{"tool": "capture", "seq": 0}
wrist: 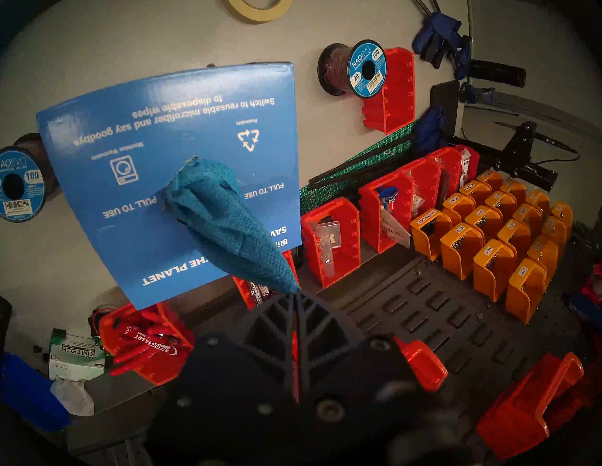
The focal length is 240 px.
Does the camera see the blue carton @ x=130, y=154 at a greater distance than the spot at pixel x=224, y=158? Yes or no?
No.
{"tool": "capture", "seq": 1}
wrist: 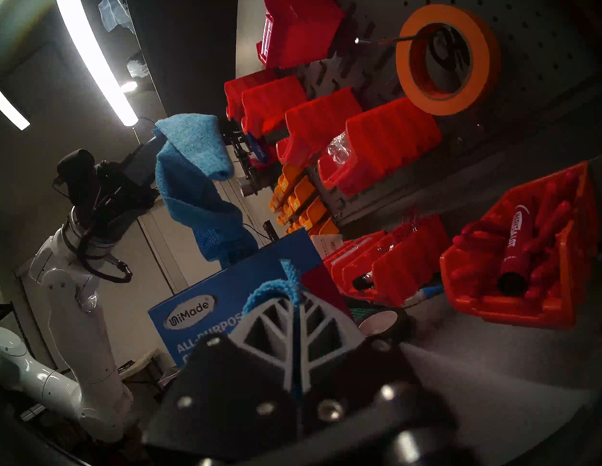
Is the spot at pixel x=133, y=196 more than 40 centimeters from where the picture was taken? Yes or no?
No.
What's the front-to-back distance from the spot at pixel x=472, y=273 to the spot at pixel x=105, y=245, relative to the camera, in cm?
9.5
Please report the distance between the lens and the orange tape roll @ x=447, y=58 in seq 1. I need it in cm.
23.0
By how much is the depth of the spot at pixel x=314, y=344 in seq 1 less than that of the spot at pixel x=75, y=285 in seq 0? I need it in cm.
27.7
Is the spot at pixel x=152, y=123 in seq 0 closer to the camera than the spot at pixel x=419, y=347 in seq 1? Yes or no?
Yes.
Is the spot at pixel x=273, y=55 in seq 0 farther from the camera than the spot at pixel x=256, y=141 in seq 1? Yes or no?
No.
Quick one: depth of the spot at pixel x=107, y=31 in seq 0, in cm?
22.2
